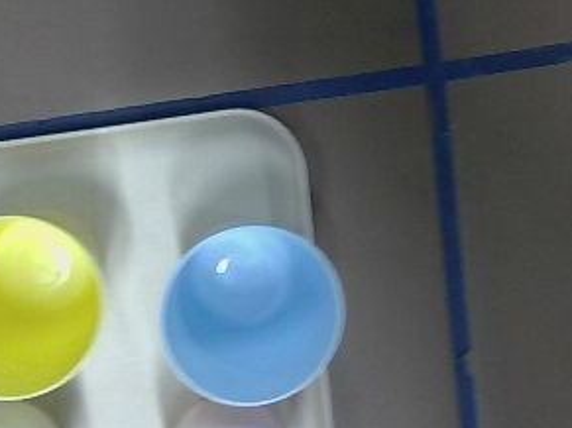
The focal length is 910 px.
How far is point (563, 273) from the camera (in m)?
0.497
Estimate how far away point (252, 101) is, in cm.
46.9
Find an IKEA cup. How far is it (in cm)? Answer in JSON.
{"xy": [6, 311], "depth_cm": 43.4}
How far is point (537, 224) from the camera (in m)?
0.493
